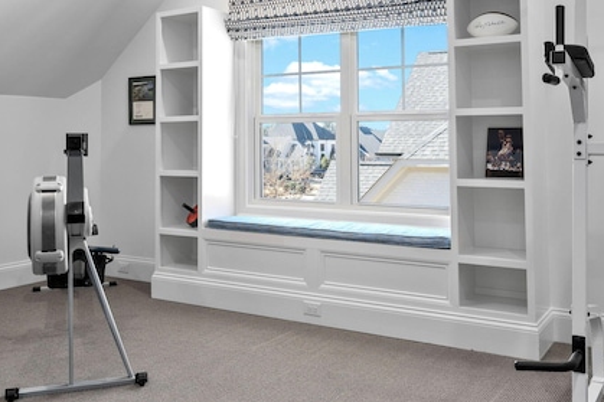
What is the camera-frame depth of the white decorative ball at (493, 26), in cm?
360.5
